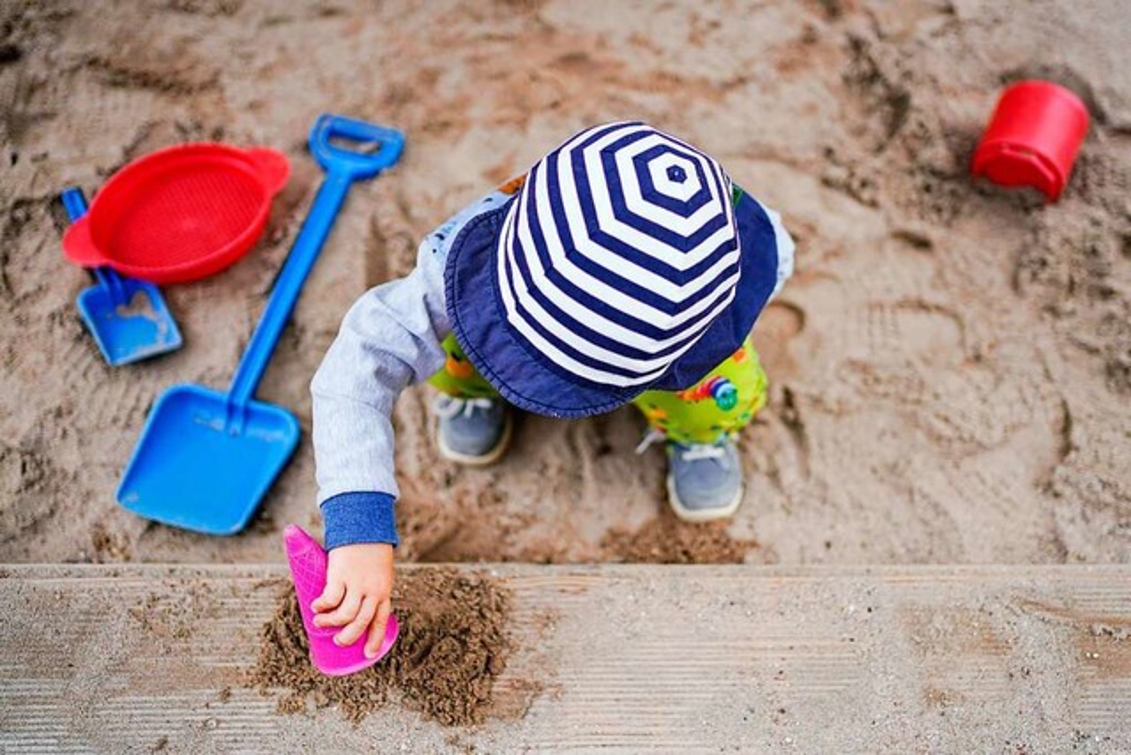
The z-distance from the camera to the pile of sand near (416, 662) is 125 cm.
From the image, the width of the striped sun hat near (608, 274) is estimated at 24 cm.
To grasp the pink sand toy near (308, 593), the gripper must open about 7 cm.
